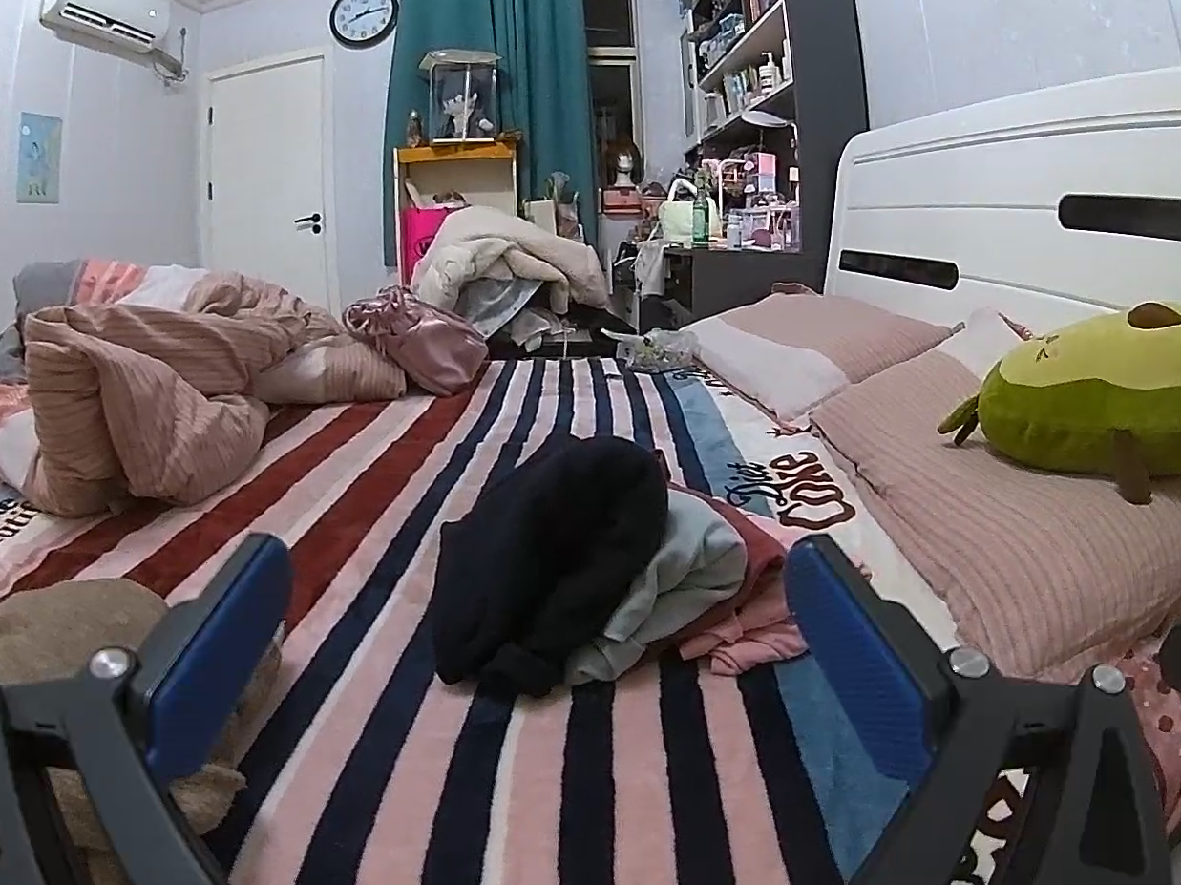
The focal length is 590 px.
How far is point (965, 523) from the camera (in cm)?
44.4
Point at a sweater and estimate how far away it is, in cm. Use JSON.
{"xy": [534, 573], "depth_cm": 40.4}
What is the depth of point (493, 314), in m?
2.000
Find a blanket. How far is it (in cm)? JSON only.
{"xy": [481, 241], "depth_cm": 191.7}
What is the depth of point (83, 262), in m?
0.967
